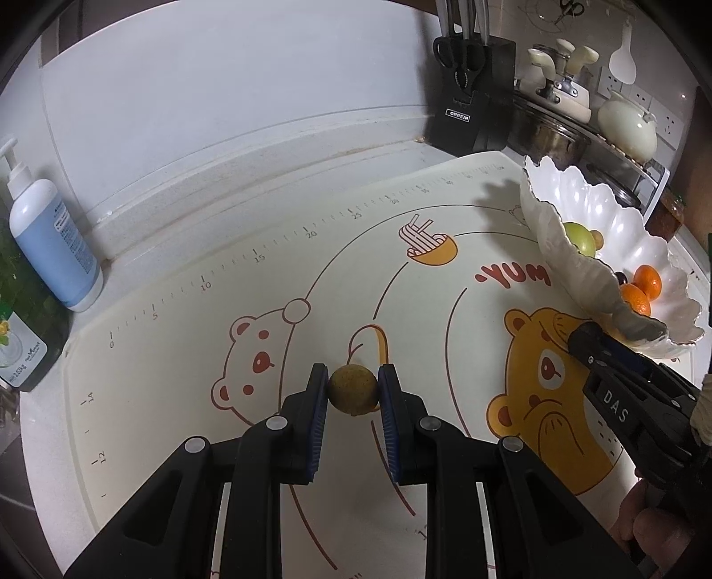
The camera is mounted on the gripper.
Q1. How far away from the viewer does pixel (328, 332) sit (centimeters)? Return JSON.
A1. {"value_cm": 17.3}

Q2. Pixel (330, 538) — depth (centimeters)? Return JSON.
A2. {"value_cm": 9.8}

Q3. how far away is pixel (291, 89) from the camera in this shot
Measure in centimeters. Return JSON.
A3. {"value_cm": 24.5}

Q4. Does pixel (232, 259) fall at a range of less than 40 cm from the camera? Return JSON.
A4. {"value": true}

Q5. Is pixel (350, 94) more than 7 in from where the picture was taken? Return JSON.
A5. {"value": true}

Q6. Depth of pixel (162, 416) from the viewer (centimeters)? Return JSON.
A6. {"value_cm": 12.9}

